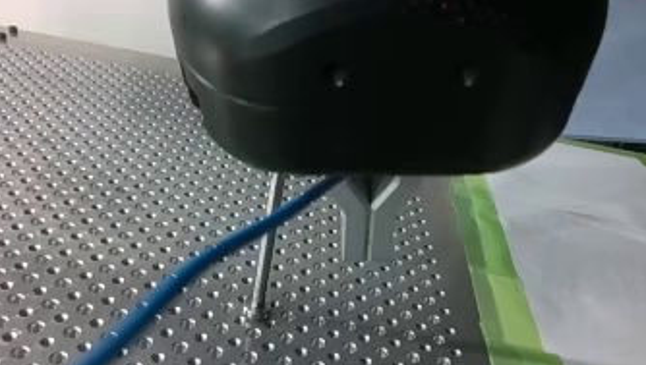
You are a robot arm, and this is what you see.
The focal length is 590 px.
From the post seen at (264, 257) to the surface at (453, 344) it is 14 cm.
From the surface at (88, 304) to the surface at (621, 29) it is 99 cm.
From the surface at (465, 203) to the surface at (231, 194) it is 22 cm.
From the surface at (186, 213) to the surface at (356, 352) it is 18 cm.
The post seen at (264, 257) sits 35 cm from the camera.
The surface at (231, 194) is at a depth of 50 cm.
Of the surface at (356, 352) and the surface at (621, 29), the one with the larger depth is the surface at (621, 29).
